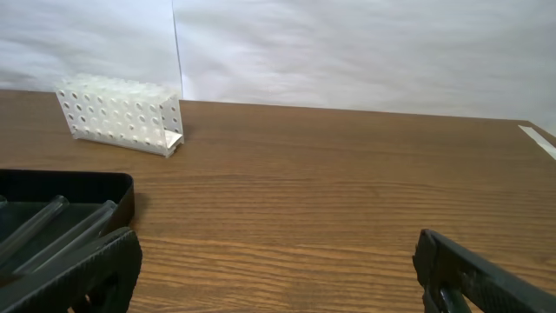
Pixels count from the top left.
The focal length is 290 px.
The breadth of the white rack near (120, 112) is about 0.106 metres.
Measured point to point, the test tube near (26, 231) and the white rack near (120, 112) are 0.209 metres apart.
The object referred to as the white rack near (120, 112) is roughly 0.188 metres long.
